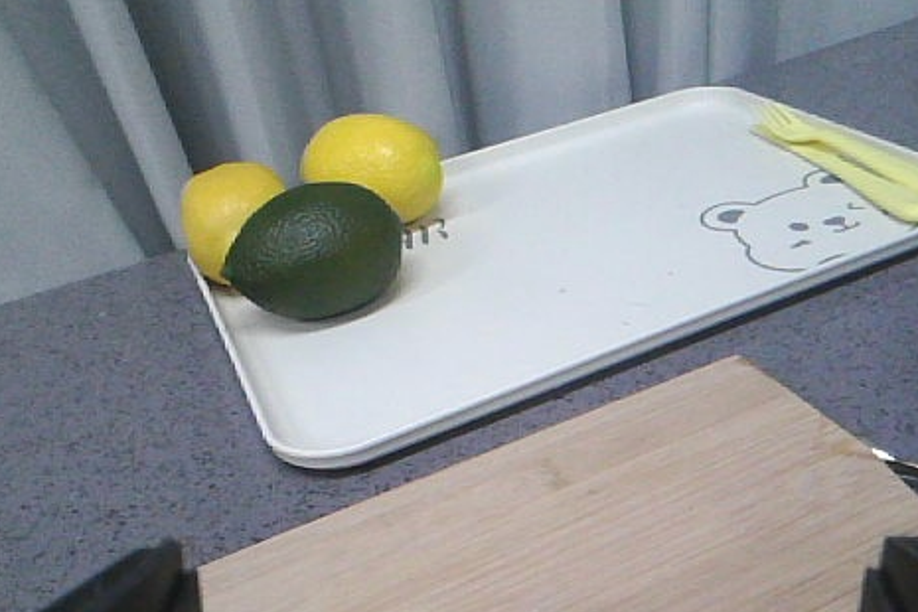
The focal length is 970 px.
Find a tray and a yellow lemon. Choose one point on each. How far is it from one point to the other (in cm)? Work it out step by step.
Tray: at (585, 243), depth ≈ 51.8 cm
Yellow lemon: at (374, 151), depth ≈ 52.7 cm
Offset in the image plane ≈ 12.5 cm
Depth offset = 52.7 - 51.8 = 0.9 cm
Total distance = sqrt(offset in the image plane^2 + depth offset^2) = sqrt(12.5^2 + 0.9^2) = 12.5 cm
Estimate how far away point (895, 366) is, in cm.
39.7
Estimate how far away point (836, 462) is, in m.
0.33
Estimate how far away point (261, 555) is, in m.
0.33
